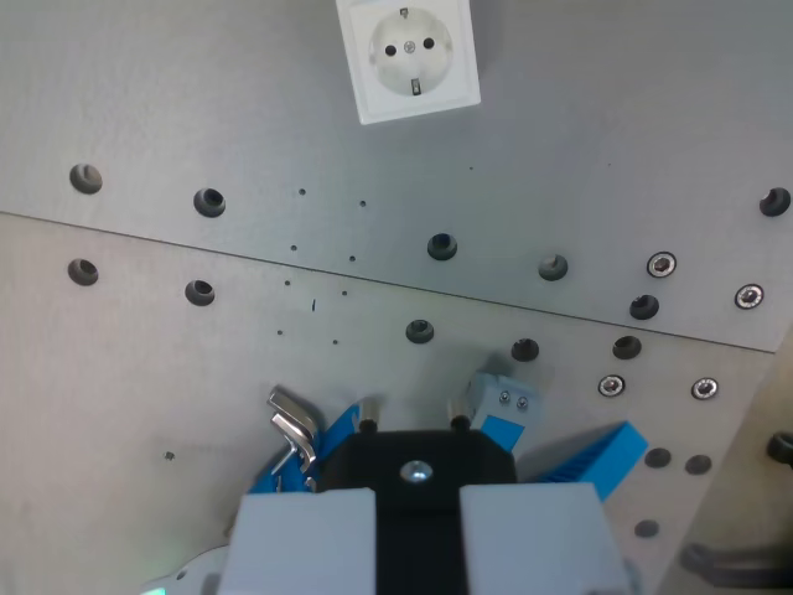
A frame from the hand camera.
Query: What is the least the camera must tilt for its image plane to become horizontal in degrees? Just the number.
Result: 27
